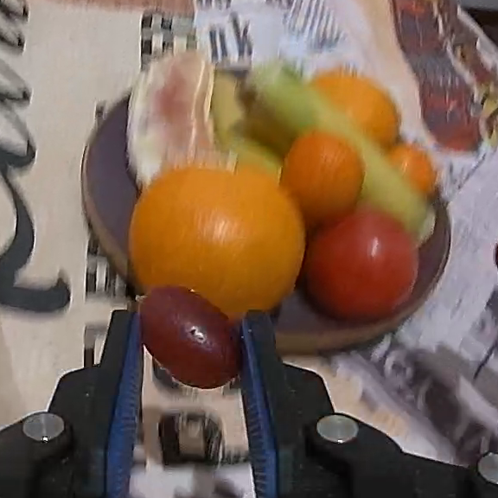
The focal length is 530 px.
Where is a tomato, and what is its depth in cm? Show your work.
Location: (360, 264)
Edges: (340, 322), (379, 212)
Size in the image = sqrt((379 - 340)^2 + (322 - 212)^2) = 117 px
True size: about 4.9 cm
Depth = focal length * true size / size in the image = 530 * 4.9 / 117 = 22.2 cm
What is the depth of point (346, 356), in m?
0.218
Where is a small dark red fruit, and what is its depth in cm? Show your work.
Location: (191, 335)
Edges: (145, 295), (232, 378)
Size in the image = sqrt((232 - 145)^2 + (378 - 295)^2) = 120 px
True size: about 2.7 cm
Depth = focal length * true size / size in the image = 530 * 2.7 / 120 = 11.9 cm
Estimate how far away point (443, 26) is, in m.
0.465
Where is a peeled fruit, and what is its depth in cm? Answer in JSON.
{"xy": [172, 115], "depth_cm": 26.5}
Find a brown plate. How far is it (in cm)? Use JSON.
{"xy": [103, 188], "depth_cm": 24.5}
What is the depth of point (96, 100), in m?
0.318
